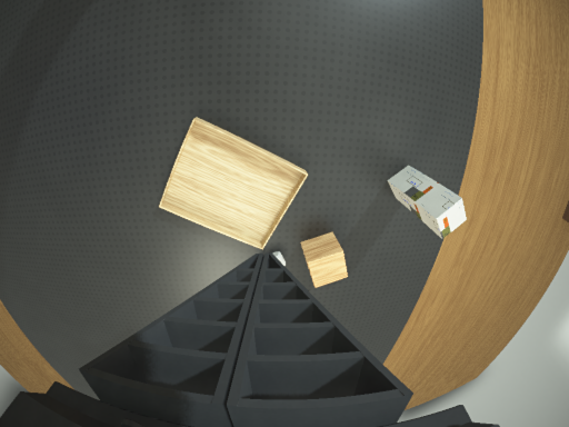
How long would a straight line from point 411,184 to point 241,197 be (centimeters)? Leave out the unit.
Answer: 22.1
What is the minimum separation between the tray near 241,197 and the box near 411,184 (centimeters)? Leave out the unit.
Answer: 12.1
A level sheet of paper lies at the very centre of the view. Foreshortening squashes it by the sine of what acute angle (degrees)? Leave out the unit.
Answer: 62
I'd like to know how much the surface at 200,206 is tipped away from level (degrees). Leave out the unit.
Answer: 0
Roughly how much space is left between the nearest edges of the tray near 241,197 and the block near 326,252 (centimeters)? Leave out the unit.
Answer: 5.0
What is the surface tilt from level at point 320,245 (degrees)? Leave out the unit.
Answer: 90
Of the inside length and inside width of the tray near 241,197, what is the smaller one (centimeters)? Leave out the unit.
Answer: 11.6
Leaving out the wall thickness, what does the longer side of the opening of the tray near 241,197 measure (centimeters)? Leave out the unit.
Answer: 14.5
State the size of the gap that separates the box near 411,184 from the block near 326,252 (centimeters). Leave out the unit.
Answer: 10.7
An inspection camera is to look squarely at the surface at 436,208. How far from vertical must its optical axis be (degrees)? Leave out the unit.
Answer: 90
